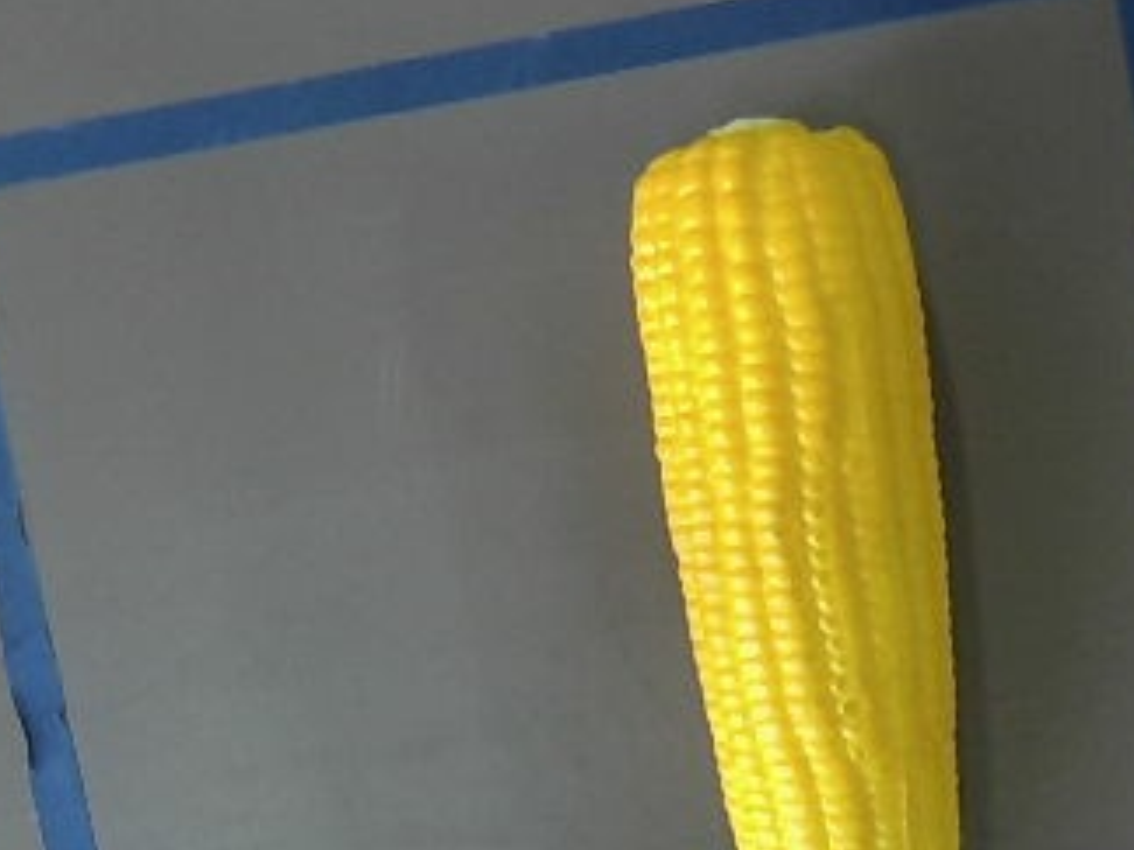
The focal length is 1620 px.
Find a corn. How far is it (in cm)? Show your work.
Position in the image: (775, 288)
Edge pixels: (691, 631), (948, 596)
Size in the image = sqrt((948 - 691)**2 + (631 - 596)**2) = 259 px
Real size ~ 4.6 cm
Depth = focal length * real size / size in the image = 1620 * 4.6 / 259 = 28.8 cm
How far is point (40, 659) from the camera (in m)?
0.33
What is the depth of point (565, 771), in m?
0.33
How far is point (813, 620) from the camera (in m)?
0.28
